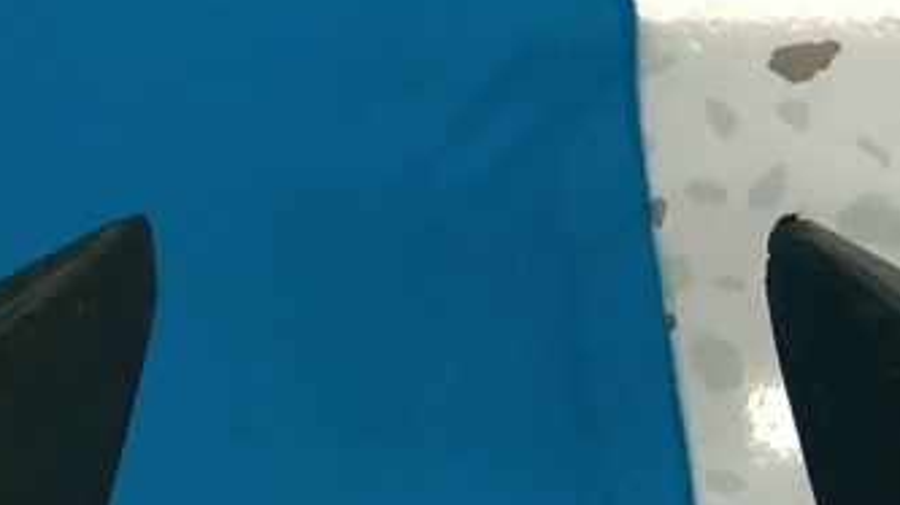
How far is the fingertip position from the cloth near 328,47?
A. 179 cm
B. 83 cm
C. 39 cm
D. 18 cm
D.

